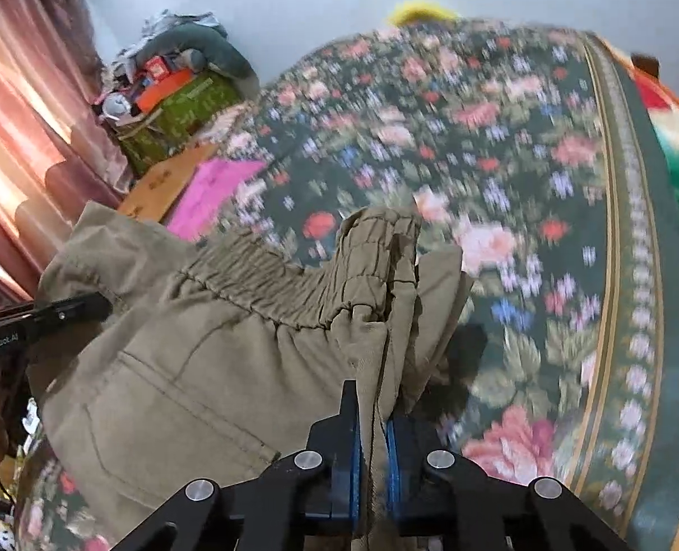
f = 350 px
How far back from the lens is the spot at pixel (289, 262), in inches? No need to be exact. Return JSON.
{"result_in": 8}

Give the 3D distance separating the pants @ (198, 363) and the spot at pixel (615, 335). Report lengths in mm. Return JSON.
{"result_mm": 211}

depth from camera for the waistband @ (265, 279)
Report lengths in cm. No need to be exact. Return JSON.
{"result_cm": 19}

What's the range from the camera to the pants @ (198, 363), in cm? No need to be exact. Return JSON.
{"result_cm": 15}

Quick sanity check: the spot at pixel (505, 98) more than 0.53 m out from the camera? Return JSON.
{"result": false}

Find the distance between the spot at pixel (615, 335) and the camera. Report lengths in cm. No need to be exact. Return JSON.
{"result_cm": 14}

